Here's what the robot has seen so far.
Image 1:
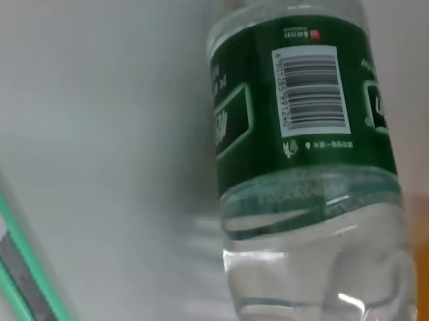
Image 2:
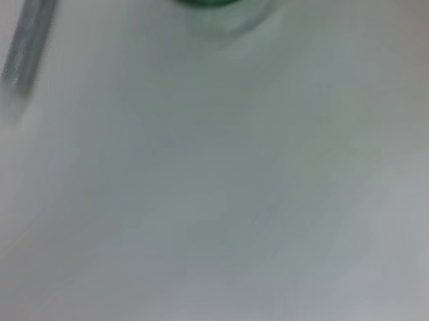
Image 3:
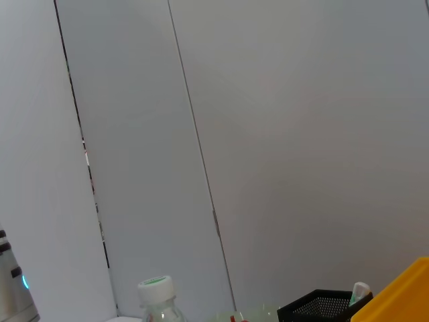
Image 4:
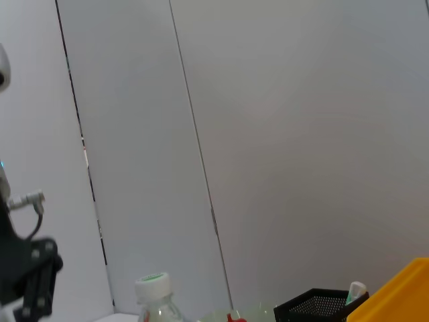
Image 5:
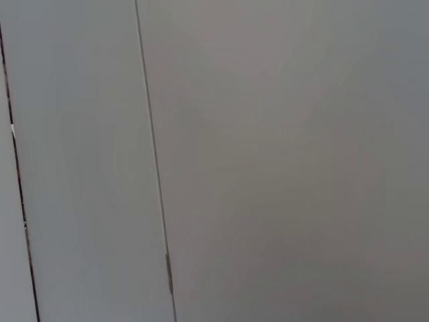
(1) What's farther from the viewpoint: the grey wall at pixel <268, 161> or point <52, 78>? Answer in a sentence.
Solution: Between point <52, 78> and the grey wall at pixel <268, 161>, the one that lies farther from the camera is point <52, 78>.
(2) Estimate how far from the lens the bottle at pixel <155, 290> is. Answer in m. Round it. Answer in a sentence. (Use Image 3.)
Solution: The scene depth at the bottle at pixel <155, 290> is 0.36 meters.
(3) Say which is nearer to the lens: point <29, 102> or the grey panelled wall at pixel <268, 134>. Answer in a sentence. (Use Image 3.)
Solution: When point <29, 102> and the grey panelled wall at pixel <268, 134> are compared by distance to the camera, the closer is the grey panelled wall at pixel <268, 134>.
